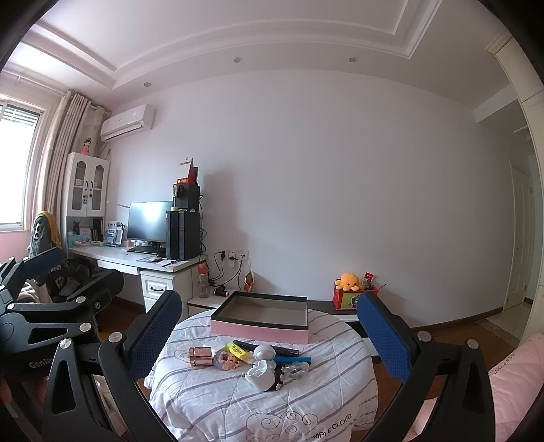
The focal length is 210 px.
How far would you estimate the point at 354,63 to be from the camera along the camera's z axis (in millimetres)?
1342

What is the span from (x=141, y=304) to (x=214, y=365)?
6.605 ft

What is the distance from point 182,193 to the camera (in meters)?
1.468

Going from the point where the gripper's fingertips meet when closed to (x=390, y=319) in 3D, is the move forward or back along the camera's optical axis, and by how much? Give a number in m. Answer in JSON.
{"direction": "back", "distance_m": 0.049}

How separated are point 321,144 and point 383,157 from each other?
55.3cm

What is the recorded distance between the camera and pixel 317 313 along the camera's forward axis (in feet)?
2.308

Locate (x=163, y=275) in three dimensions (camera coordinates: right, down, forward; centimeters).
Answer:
(-67.7, 27.6, 122.3)

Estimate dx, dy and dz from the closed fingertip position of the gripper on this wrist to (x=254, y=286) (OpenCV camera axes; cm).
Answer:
(-10.8, 40.0, 155.9)

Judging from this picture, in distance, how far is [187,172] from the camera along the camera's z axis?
1486mm

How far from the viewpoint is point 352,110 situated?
154.7cm

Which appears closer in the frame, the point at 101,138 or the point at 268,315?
the point at 268,315

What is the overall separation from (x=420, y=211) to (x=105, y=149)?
11.663 ft

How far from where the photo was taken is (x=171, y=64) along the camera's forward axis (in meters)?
1.359

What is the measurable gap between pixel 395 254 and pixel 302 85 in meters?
1.731

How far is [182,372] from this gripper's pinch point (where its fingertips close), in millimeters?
384

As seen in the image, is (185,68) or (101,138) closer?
(185,68)

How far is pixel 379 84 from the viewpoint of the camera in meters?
1.482

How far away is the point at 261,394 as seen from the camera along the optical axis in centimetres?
30.9

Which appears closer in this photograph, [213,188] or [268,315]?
[268,315]

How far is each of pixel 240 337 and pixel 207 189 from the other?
4.722 feet

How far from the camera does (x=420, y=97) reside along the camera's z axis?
141.5cm

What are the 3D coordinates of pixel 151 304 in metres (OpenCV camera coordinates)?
(-0.816, 0.503, 1.254)

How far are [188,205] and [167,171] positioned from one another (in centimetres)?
60.2

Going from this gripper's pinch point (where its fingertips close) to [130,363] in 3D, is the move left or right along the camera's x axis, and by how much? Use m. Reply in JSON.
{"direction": "left", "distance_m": 0.055}

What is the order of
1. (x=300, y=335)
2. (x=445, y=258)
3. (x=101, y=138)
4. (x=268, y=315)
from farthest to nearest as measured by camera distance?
(x=101, y=138)
(x=445, y=258)
(x=268, y=315)
(x=300, y=335)

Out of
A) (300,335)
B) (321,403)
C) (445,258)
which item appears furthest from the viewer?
(445,258)

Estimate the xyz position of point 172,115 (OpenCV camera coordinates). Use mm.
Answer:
(-987, -1222, 1782)
